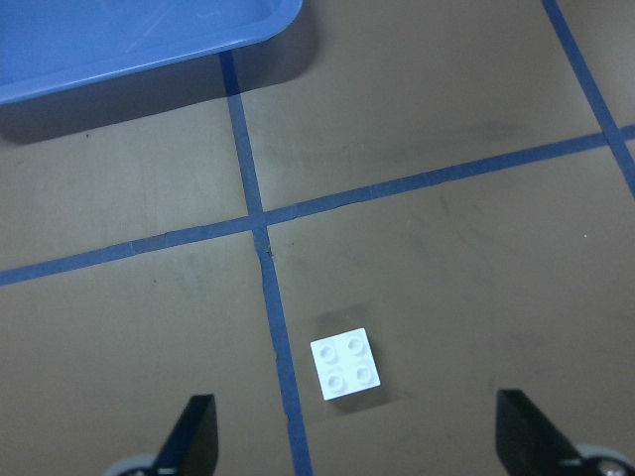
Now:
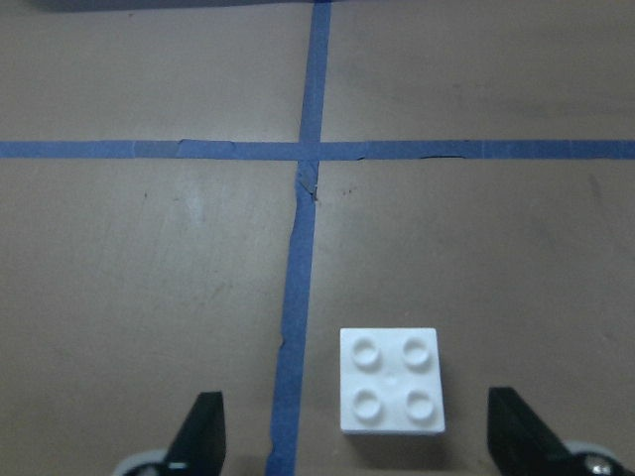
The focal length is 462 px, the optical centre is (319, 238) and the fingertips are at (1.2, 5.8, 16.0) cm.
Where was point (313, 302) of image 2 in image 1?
[288, 326]
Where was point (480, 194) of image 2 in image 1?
[375, 226]
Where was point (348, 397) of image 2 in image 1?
[324, 381]
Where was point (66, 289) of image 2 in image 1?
[123, 359]
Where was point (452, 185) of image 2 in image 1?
[357, 223]
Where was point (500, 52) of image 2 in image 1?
[367, 113]
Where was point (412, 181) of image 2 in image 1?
[331, 227]
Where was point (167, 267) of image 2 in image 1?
[187, 327]
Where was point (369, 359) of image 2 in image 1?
[331, 357]
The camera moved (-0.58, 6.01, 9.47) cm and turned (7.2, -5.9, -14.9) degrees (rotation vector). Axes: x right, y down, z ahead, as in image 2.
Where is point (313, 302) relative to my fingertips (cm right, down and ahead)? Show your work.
In image 1: (288, 326)
Lens distortion: small
Corrected for the turn = (288, 326) rotated by (-7.2, 5.9, 14.9) degrees = (305, 382)
Parallax in y = 382 - 302 = 80 px
Pixels from centre = 382 - 238 = 144 px
Depth = (focal length × move down - pixels from centre × move ahead) / parallax = (462 × 6.01 - 144 × 9.47) / 80 = (2776.62 - 1363.68) / 80 = 1412.94 / 80 = 17.7 cm
Right of the camera = (x - centre x) × depth / focal length = (313 - 319) × 17.7 / 462 = -0.2 cm
Down from the camera = (y - centre y) × depth / focal length = (302 - 238) × 17.7 / 462 = 2.5 cm
Offset = (right, down, depth) - fingertips = (-0.2, 2.5, 17.7) - (1.2, 5.8, 16.0) = (-1.4, -3.3, 1.7) cm
Would closing now pinch that exact spot? no
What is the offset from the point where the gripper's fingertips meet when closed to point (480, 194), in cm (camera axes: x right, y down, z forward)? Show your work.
In image 1: (375, 226)
Lens distortion: small
Corrected for the turn = (375, 226) rotated by (-7.2, 5.9, 14.9) degrees = (418, 305)
Parallax in y = 305 - 194 = 111 px
Pixels from centre = 305 - 238 = 67 px
Depth = (focal length × move down - pixels from centre × move ahead) / parallax = (462 × 6.01 - 67 × 9.47) / 111 = (2776.62 - 634.49) / 111 = 2142.13 / 111 = 19.3 cm
Right of the camera = (x - centre x) × depth / focal length = (480 - 319) × 19.3 / 462 = 6.7 cm
Down from the camera = (y - centre y) × depth / focal length = (194 - 238) × 19.3 / 462 = -1.8 cm
Offset = (right, down, depth) - fingertips = (6.7, -1.8, 19.3) - (1.2, 5.8, 16.0) = (5.5, -7.6, 3.3) cm
Would closing now pinch that exact spot? no
